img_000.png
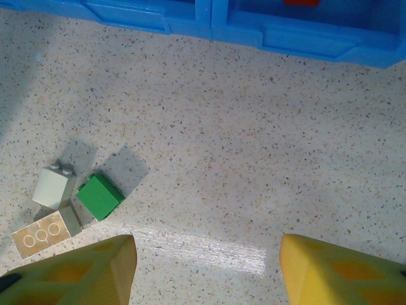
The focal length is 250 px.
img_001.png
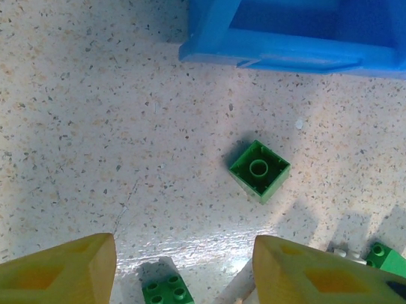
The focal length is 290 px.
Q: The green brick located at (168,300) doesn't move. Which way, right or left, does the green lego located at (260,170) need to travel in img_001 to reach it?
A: left
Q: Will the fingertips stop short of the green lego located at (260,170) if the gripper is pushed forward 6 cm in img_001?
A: yes
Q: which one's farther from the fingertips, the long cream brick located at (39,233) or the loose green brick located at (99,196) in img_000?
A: long cream brick
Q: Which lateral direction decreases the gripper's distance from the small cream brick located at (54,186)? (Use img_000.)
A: left
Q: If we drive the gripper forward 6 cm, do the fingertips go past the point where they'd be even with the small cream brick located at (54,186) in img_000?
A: no
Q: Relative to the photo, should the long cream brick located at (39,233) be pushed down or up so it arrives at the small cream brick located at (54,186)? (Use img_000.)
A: up
